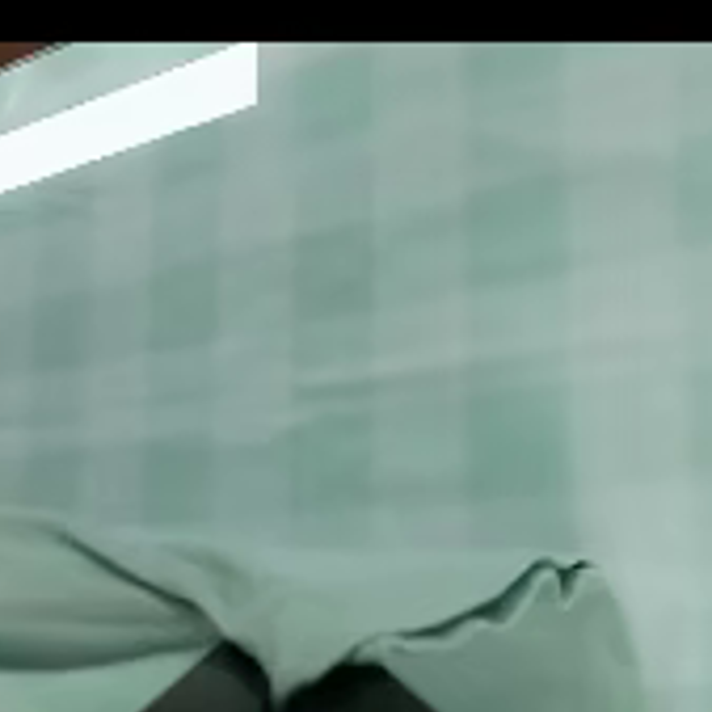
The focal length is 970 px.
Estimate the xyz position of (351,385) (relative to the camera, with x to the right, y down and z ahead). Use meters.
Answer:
(-0.002, 0.012, 0.397)

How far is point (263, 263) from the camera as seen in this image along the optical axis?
43.4 centimetres

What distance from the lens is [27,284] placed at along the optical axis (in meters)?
0.498

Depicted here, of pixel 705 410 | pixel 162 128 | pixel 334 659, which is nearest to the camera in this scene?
pixel 334 659

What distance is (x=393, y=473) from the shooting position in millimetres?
379

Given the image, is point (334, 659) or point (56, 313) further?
point (56, 313)

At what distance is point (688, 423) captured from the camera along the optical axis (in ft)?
1.096

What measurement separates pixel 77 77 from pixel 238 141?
11.3 centimetres

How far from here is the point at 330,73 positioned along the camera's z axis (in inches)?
17.08

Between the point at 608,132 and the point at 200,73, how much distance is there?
0.654 ft

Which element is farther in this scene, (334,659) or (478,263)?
(478,263)

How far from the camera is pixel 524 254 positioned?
375 millimetres

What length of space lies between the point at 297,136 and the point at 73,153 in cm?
13.2

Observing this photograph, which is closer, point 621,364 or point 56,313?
point 621,364

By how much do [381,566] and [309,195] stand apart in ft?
0.545

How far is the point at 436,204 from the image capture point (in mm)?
401

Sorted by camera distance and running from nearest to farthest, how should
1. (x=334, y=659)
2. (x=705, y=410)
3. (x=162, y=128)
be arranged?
(x=334, y=659) < (x=705, y=410) < (x=162, y=128)

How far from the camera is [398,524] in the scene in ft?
1.224

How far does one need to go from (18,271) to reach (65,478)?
0.392ft

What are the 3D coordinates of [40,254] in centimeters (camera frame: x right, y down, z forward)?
(-16.5, -5.3, 49.9)

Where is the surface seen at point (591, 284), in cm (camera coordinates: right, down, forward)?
(8.4, -2.5, 36.0)

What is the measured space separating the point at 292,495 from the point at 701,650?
0.541ft

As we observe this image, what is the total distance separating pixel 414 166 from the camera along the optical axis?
1.344ft
